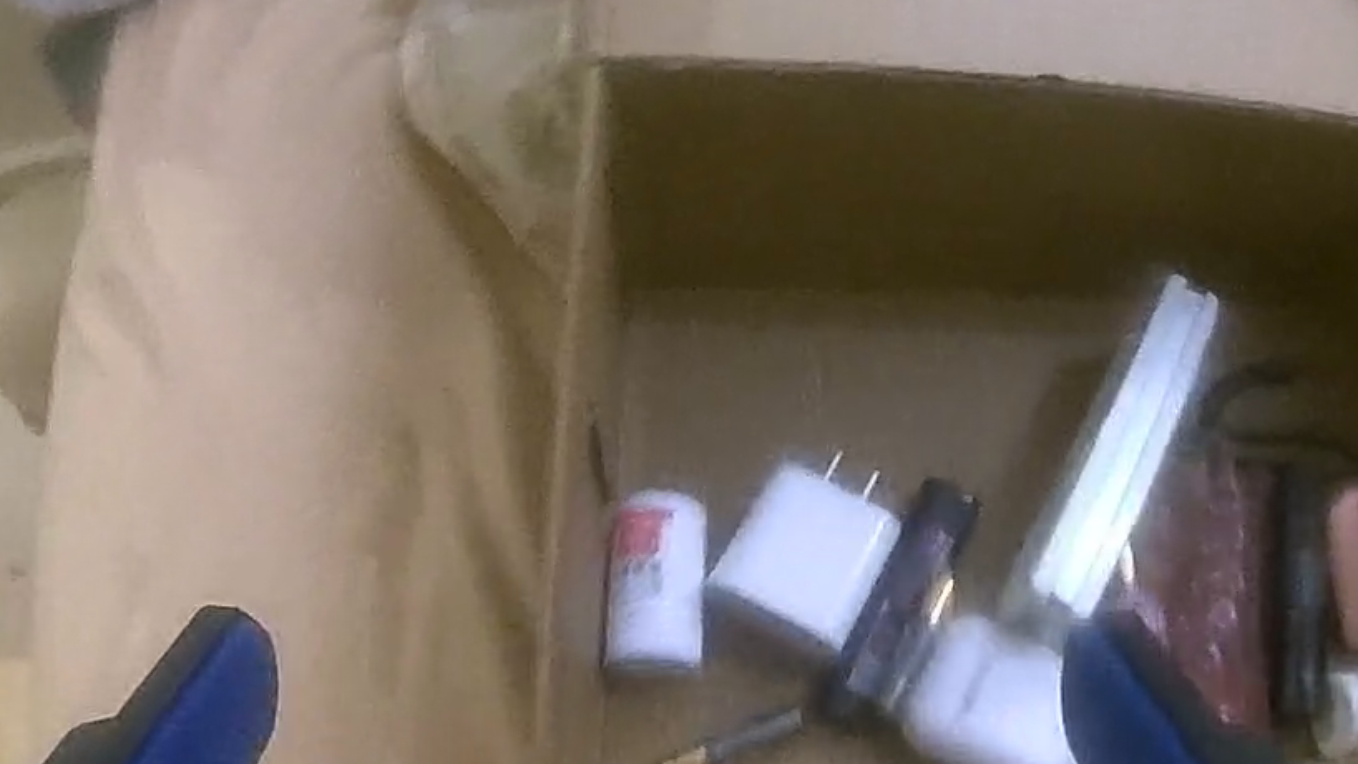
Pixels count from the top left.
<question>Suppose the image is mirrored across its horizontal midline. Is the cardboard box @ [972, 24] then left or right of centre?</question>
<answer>right</answer>
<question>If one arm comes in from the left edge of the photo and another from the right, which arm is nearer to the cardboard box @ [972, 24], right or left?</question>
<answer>right</answer>
